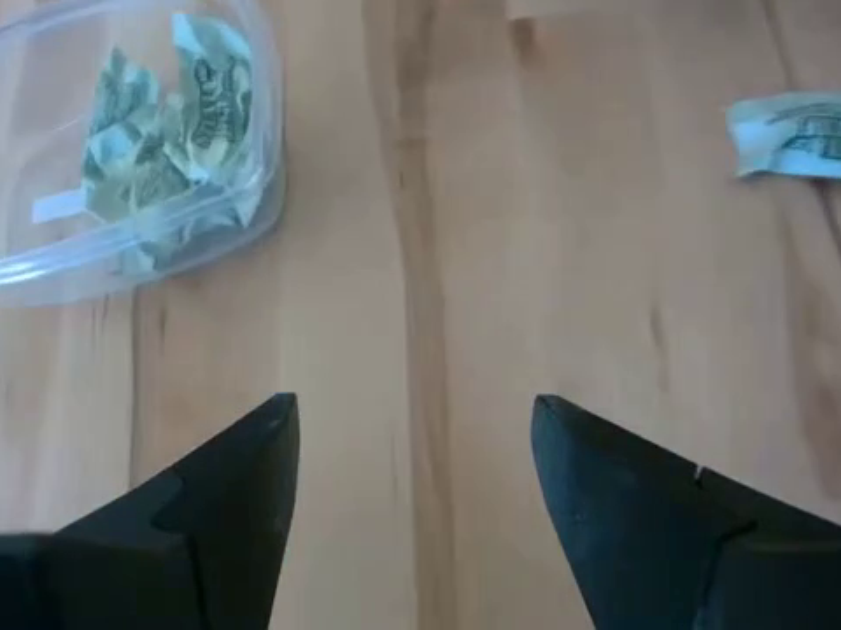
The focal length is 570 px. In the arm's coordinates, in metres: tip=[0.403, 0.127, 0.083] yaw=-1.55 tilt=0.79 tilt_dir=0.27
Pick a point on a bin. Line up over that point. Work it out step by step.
Bin: at (63, 158)
Going straight down, the gripper lands at: (455, 472)
Error right in the image ~ -0.154 m
Error up in the image ~ 0.132 m
Image right, in the arm's axes = (cos(yaw), sin(yaw)) = (cos(-1.55), sin(-1.55)) = (0.021, -1.000)
Image up, in the arm's axes = (-sin(yaw), cos(yaw)) = (1.000, 0.021)
Move = error right * image right + error up * image up = -0.154 * (0.021, -1.000) + 0.132 * (1.000, 0.021) = (0.129, 0.157) m
Goal = tip + move = (0.403, 0.127) + (0.129, 0.157) = (0.532, 0.284) m
Length of the move = sqrt(0.129**2 + 0.157**2) = 0.203 m
Lined up before the move (within 0.02 m)? 0.203 >= 0.02, so no
